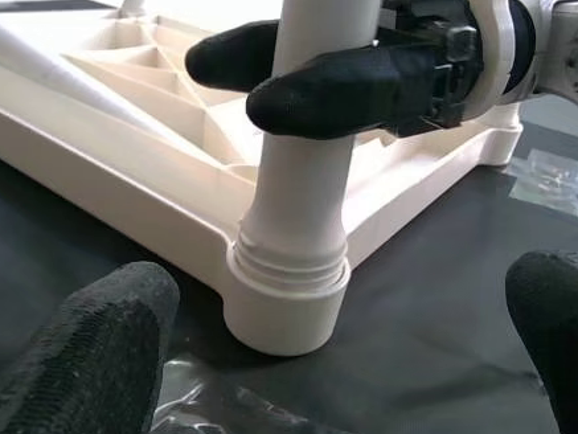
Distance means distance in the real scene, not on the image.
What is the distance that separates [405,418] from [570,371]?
16.8 cm

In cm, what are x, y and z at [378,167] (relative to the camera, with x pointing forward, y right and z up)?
(45.6, 7.7, 4.2)

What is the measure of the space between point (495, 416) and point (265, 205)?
142 millimetres

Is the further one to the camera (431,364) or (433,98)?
(431,364)

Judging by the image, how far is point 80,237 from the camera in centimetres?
31.0

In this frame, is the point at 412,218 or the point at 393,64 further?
the point at 412,218

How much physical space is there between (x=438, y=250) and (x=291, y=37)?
215mm

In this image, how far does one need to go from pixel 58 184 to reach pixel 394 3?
230 mm

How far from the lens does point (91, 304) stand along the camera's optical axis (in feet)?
0.251

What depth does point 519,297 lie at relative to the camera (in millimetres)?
95

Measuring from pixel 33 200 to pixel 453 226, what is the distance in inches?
11.38

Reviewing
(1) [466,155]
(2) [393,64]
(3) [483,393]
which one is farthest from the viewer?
(1) [466,155]

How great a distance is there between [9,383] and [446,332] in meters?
0.261

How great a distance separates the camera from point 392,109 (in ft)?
0.662

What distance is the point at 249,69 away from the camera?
244 millimetres

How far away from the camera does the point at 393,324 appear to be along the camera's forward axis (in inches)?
11.42

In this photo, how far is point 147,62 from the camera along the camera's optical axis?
537 millimetres

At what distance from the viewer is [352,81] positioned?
18.9cm

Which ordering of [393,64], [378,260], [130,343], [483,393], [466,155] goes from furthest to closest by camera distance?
[466,155]
[378,260]
[483,393]
[393,64]
[130,343]

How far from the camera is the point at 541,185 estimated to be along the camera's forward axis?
0.495 m

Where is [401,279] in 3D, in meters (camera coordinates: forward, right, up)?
(0.331, 0.070, -0.039)

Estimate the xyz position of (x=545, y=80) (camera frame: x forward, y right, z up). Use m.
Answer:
(0.270, 0.131, 0.070)

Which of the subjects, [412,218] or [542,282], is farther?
[412,218]
